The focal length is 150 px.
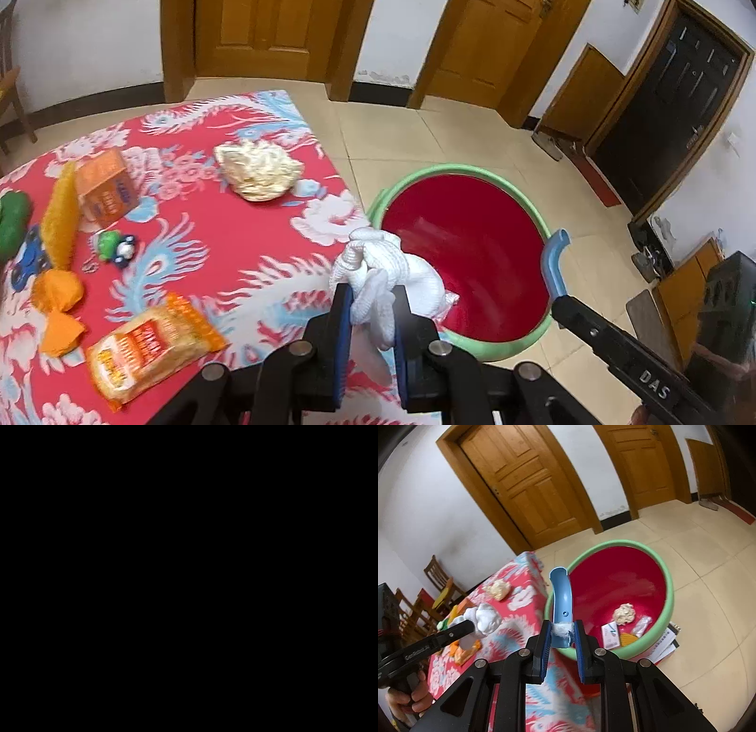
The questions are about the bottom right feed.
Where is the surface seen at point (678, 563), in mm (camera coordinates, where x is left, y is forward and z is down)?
(-778, 752, -162)

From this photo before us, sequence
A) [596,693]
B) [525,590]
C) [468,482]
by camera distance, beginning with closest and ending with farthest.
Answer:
[596,693] → [525,590] → [468,482]

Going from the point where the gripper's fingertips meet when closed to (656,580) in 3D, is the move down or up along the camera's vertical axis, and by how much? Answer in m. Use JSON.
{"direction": "up", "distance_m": 0.047}

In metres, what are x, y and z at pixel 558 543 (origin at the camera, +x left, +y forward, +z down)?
(0.066, 1.696, -0.514)

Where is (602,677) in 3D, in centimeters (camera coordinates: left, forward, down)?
(-2.0, 6.4, 4.7)

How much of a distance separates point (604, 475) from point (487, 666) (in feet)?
4.867

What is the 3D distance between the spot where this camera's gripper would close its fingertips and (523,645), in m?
0.113

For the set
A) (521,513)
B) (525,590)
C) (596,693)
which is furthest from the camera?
(521,513)

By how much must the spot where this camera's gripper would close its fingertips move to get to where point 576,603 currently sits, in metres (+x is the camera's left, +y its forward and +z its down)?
(-0.031, 0.241, 0.006)

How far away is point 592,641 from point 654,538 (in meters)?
1.259

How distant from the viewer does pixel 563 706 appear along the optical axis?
0.401 ft

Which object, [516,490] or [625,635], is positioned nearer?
[625,635]

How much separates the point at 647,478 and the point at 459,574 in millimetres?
2711

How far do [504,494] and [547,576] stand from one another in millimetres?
1083

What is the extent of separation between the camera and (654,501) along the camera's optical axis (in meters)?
1.310

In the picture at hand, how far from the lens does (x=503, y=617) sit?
28.2cm

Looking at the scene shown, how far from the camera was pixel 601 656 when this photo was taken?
73mm

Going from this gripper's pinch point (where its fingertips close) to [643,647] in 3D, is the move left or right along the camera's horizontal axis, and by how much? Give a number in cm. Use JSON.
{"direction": "right", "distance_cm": 10.1}

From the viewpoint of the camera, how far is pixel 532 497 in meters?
1.363

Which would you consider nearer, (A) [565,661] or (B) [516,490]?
(A) [565,661]

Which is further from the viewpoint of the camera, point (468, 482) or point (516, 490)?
point (516, 490)

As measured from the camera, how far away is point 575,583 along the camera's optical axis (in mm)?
351

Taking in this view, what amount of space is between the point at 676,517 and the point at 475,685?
1734 millimetres

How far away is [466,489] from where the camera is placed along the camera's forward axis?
96.7 cm

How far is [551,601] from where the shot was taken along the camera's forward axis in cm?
30.4

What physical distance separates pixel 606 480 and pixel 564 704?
4.934ft

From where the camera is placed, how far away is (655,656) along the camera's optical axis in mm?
318
